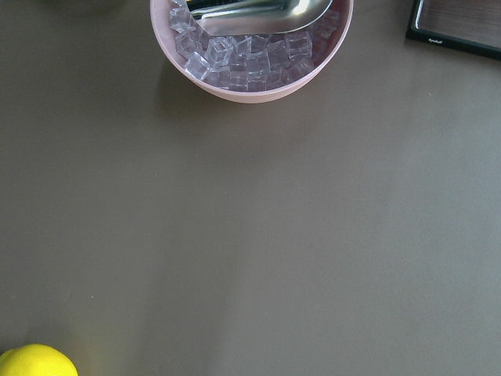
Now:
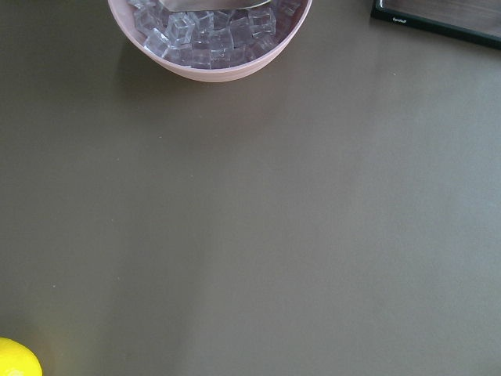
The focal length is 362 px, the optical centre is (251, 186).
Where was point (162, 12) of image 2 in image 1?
[202, 36]
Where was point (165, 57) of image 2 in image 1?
[204, 79]
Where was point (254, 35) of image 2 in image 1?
[291, 58]
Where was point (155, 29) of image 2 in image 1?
[195, 52]
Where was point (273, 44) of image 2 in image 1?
[309, 66]
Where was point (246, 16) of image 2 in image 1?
[283, 39]
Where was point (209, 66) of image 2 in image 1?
[246, 87]
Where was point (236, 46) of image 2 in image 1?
[272, 68]
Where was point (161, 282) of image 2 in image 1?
[194, 296]
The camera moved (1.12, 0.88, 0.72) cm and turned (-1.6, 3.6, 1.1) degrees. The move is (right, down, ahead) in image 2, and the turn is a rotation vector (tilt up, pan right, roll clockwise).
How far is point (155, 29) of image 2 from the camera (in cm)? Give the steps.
In image 1: (195, 52)
Lens distortion: small
With the camera's turn undone = (195, 52) rotated by (1.6, -3.6, -1.1) degrees = (168, 40)
Parallax in x = 168 − 155 = 13 px
Pixels from centre = 168 − 251 = -83 px
Depth = (focal length × move right − pixels from centre × move ahead) / parallax = (362 × 1.12 − (-83) × 0.72) / 13 = (405.44 − (-59.76)) / 13 = 465.2 / 13 = 35.8 cm
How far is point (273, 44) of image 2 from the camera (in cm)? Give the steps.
In image 1: (309, 66)
Lens distortion: small
With the camera's turn undone = (309, 66) rotated by (1.6, -3.6, -1.1) degrees = (284, 55)
Parallax in x = 284 − 273 = 11 px
Pixels from centre = 284 − 251 = 33 px
Depth = (focal length × move right − pixels from centre × move ahead) / parallax = (362 × 1.12 − 33 × 0.72) / 11 = (405.44 − 23.76) / 11 = 381.68 / 11 = 34.7 cm
